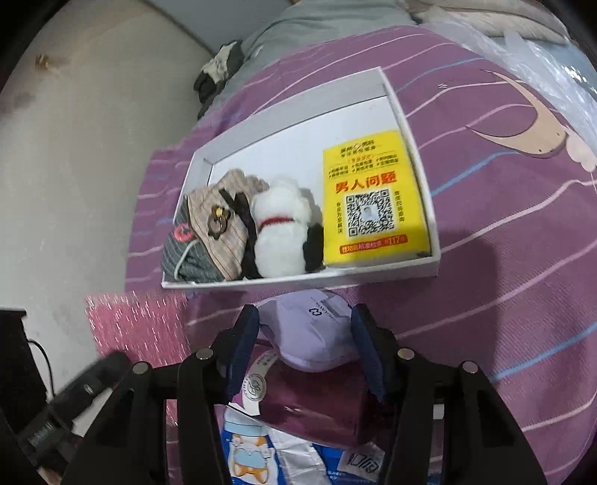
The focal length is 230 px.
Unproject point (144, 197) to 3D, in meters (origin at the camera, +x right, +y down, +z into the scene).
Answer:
(-0.309, -0.102, 0.359)

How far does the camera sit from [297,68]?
24.4 centimetres

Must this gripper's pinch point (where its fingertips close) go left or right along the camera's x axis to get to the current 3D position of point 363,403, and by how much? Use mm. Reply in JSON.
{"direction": "right", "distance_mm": 26}

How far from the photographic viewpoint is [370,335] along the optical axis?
86mm

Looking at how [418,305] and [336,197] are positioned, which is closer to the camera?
[418,305]

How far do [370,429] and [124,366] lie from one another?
0.150 meters

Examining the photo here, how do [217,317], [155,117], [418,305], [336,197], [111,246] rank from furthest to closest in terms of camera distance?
[155,117]
[111,246]
[217,317]
[336,197]
[418,305]

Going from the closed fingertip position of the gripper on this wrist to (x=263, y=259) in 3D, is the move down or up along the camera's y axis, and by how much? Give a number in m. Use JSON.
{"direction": "up", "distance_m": 0.030}

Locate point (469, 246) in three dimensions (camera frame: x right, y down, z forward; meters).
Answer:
(0.102, -0.003, 0.114)

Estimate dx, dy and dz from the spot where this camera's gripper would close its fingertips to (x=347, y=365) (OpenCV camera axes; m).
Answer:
(0.021, 0.020, -0.027)

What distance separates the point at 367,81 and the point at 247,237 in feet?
0.630

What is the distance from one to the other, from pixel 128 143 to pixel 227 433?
66.3 centimetres

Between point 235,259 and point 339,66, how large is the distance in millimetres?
250

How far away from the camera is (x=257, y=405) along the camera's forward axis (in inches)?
4.24

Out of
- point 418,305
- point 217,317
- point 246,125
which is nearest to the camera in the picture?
point 418,305

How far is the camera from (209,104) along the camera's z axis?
0.592 meters

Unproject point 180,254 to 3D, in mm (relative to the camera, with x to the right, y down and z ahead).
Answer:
(-125, 4, 209)

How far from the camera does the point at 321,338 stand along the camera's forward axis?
0.346ft

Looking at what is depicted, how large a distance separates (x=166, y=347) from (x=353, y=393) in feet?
0.423

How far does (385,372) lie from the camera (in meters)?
0.068

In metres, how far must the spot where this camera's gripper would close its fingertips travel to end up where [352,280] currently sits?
0.034

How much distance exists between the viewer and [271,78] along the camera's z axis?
26.6 centimetres

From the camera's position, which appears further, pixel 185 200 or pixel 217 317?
pixel 185 200

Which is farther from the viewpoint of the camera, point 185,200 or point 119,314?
point 185,200

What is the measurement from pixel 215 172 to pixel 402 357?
0.320 meters

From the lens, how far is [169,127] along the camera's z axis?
549 mm

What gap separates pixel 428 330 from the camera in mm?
113
